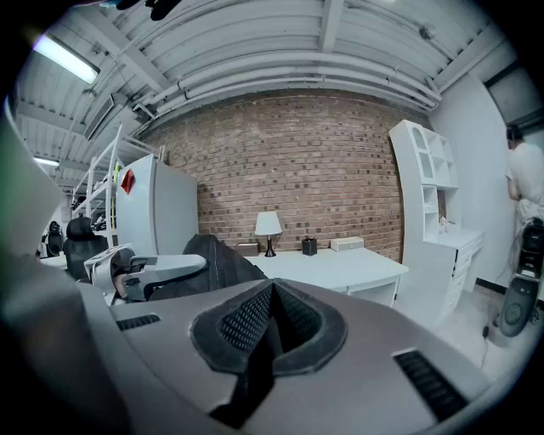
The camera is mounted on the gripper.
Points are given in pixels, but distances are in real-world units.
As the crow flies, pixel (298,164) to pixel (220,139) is 88.7 cm.
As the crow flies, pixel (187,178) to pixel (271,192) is 79.0 cm.
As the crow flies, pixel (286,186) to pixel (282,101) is 101.5 cm.
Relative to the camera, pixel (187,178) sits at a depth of 102.1 cm.
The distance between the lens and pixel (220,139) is 122.4 cm.
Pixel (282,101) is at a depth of 115.8 cm.
